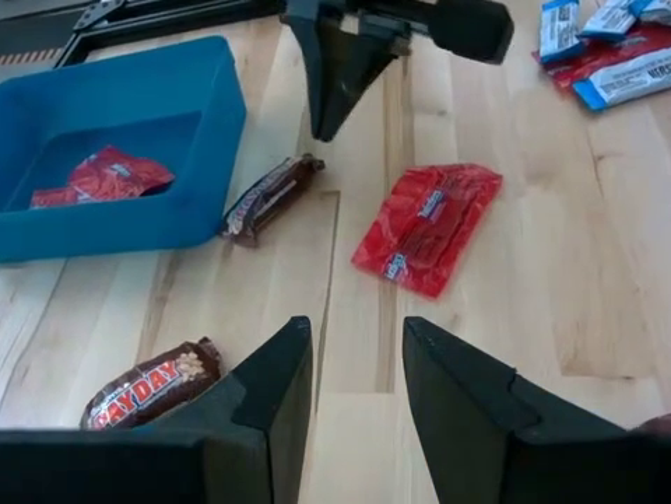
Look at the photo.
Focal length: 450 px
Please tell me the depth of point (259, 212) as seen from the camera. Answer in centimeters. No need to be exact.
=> Maybe 33 centimeters.
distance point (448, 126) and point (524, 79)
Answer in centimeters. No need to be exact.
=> Looks like 8 centimeters.
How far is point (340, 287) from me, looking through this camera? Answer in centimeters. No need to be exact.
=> Looks like 30 centimeters.
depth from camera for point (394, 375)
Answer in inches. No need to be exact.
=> Somewhere near 10 inches.
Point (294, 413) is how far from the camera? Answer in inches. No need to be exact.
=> Estimated at 3 inches.
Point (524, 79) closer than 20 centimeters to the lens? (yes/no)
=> no
